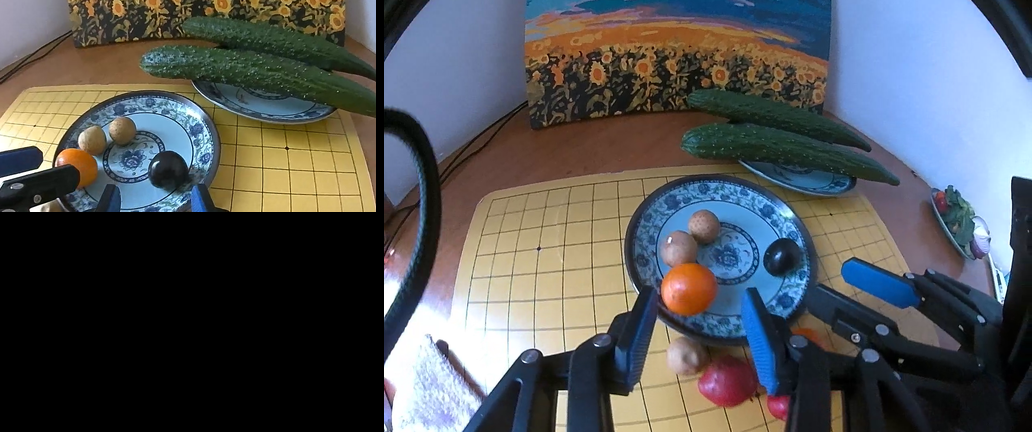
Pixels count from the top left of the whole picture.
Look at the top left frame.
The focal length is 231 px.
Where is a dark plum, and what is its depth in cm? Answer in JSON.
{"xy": [169, 169], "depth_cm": 16.0}
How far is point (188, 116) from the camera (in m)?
0.22
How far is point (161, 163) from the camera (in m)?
0.16
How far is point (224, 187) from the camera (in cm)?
17.1
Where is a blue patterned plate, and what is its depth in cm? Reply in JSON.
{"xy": [205, 127], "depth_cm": 20.0}
